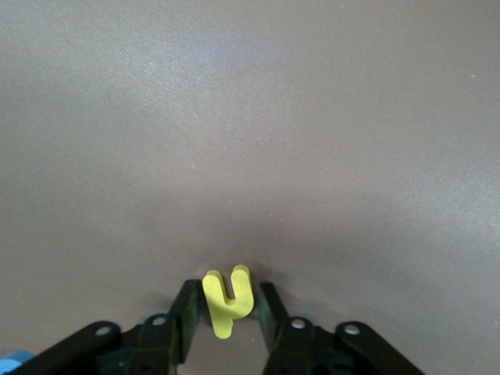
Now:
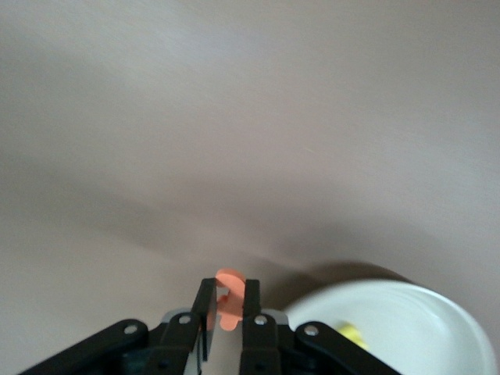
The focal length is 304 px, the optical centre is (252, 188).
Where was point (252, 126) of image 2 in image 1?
[417, 295]
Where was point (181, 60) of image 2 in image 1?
[319, 213]
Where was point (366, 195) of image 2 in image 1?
out of view
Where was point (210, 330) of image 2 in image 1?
on the gripper
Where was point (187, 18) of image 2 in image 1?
[329, 160]
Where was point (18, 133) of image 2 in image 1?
[103, 311]
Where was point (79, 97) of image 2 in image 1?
[182, 264]
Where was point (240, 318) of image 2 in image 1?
moved
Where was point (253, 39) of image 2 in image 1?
[419, 182]
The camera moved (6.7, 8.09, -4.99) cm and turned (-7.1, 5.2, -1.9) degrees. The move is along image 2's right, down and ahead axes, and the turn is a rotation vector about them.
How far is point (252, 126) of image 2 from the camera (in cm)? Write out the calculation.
Match in image 1: (417, 295)
Lens distortion: small
With the camera's turn undone = (417, 295) rotated by (7.1, -5.2, 1.9) degrees = (375, 255)
Shift in y = 255 - 126 = 129 px
Pixels from centre = 255 - 188 = 67 px
Depth = (focal length · move down - pixels from centre · move ahead) / shift = (304 · 8.09 - 67 · (-4.99)) / 129 = (2459.36 - (-334.33)) / 129 = 2793.69 / 129 = 21.7 cm
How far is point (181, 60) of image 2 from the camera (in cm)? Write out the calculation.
Match in image 1: (319, 213)
Lens distortion: small
With the camera's turn undone = (319, 213) rotated by (7.1, -5.2, 1.9) degrees = (290, 177)
Shift in y = 177 - 60 = 117 px
Pixels from centre = 177 - 188 = -11 px
Depth = (focal length · move down - pixels from centre · move ahead) / shift = (304 · 8.09 - (-11) · (-4.99)) / 117 = (2459.36 - 54.89) / 117 = 2404.47 / 117 = 20.6 cm
